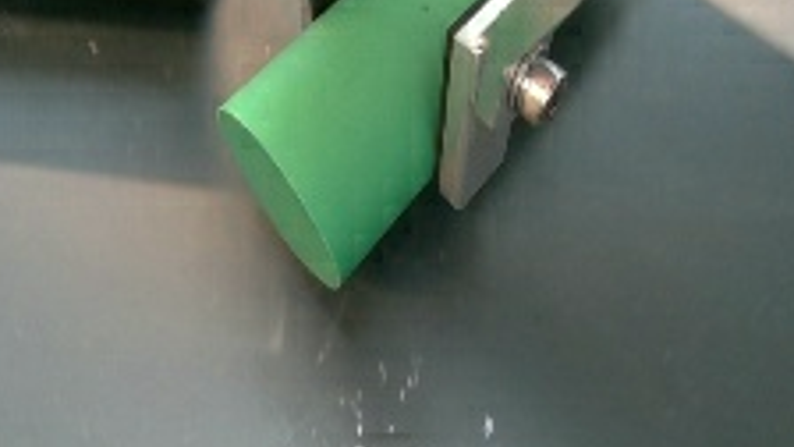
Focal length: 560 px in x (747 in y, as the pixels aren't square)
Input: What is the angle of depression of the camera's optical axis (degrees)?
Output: 61 deg.
